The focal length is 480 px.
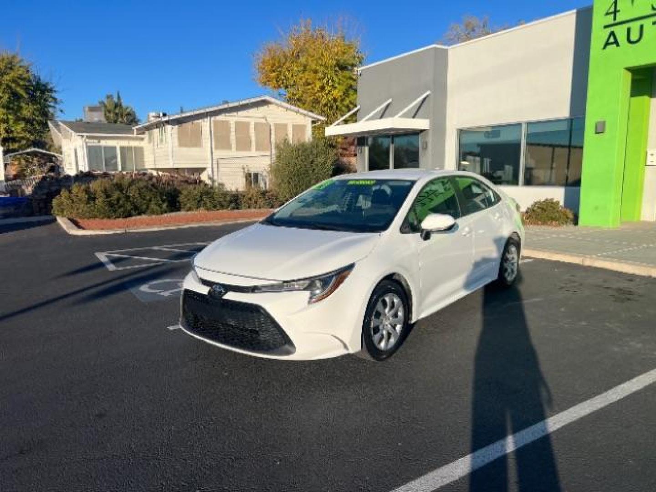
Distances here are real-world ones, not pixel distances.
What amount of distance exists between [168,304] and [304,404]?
3.13 m

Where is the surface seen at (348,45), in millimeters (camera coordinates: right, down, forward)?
(1474, -14268, 34250)

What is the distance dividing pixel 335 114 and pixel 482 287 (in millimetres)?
27494

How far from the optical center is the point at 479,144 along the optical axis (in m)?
15.7

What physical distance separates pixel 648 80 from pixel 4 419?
14.0 meters

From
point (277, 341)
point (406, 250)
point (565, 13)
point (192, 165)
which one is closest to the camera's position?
point (277, 341)

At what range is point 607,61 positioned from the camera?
35.5ft

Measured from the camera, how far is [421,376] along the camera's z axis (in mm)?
3867

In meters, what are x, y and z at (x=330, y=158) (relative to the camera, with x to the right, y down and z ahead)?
(0.08, -3.54, 19.44)

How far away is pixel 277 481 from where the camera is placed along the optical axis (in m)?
2.63

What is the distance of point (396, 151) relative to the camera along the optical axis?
59.8 ft

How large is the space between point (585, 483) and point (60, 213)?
16.3 meters

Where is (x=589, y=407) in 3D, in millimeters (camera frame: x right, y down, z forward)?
(1811, 1123, 3340)

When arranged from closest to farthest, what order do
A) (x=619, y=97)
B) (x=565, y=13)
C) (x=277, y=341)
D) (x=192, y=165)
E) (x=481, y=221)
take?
(x=277, y=341), (x=481, y=221), (x=619, y=97), (x=565, y=13), (x=192, y=165)

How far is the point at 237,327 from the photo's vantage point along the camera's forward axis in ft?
12.0

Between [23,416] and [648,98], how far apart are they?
13.9 m

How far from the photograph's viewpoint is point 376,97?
18734 millimetres

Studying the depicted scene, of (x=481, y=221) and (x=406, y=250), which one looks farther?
(x=481, y=221)

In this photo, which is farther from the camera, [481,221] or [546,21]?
[546,21]

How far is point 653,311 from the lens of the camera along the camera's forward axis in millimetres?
5430

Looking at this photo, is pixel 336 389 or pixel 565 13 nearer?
pixel 336 389

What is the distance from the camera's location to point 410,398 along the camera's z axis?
352 cm

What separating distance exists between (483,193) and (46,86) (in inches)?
1601
